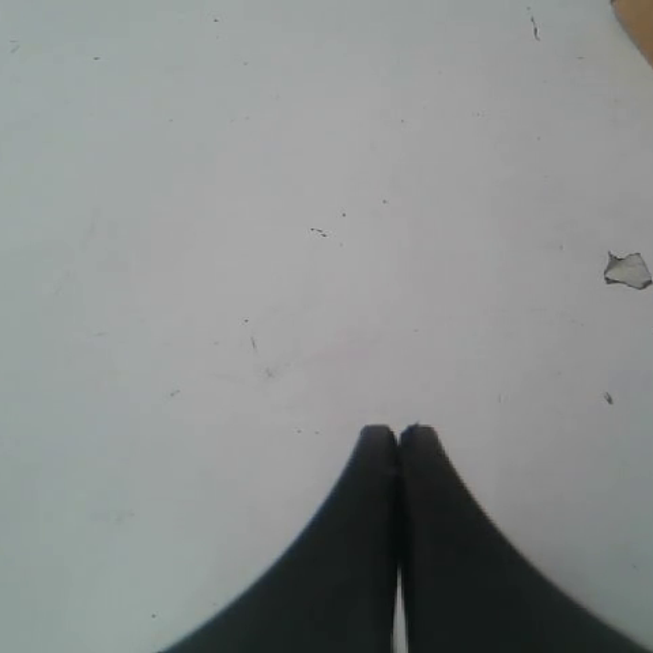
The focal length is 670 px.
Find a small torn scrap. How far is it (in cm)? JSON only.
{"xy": [627, 271], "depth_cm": 29.7}
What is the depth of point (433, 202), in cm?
32.7
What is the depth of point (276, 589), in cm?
6.9
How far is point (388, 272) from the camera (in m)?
0.296
